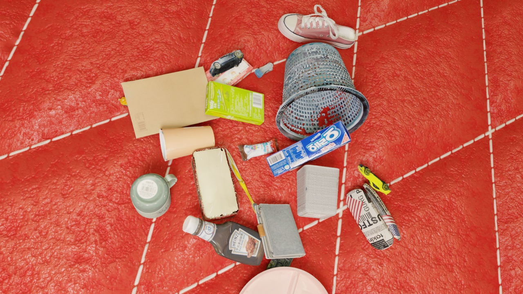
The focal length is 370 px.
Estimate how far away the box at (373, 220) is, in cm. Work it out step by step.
Opposite edges: (355, 189), (390, 245)
Actual size ≈ 17.0 cm
Size in the image = √((390 - 355)² + (245 - 189)²) = 66 px
Distance = focal length · actual size / size in the image = 370 · 17.0 / 66 = 95.3 cm
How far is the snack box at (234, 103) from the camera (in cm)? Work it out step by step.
Opposite edges: (206, 97), (263, 109)
Actual size ≈ 15.3 cm
Size in the image = √((263 - 206)² + (109 - 97)²) = 58 px
Distance = focal length · actual size / size in the image = 370 · 15.3 / 58 = 97.6 cm
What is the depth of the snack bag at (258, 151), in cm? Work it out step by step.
Opposite edges: (240, 153), (277, 143)
Actual size ≈ 9.8 cm
Size in the image = √((277 - 240)² + (153 - 143)²) = 38 px
Distance = focal length · actual size / size in the image = 370 · 9.8 / 38 = 95.4 cm
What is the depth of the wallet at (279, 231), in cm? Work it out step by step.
Opposite edges: (270, 204), (286, 258)
Actual size ≈ 13.1 cm
Size in the image = √((286 - 270)² + (258 - 204)²) = 56 px
Distance = focal length · actual size / size in the image = 370 · 13.1 / 56 = 86.6 cm
